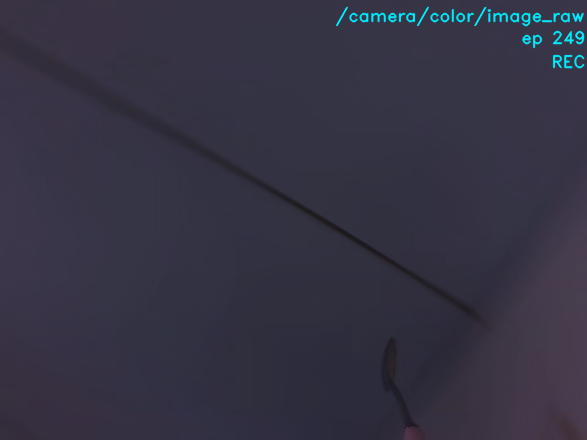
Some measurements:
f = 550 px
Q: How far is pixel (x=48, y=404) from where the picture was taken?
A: 57.6cm.
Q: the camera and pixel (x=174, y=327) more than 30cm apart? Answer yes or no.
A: Yes.
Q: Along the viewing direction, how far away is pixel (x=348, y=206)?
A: 50.2cm.
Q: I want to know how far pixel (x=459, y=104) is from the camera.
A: 47.1cm.
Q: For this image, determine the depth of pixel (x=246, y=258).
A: 52.1cm.
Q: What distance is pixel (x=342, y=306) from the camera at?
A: 51.9cm.
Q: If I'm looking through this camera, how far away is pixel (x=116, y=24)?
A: 47.8cm.
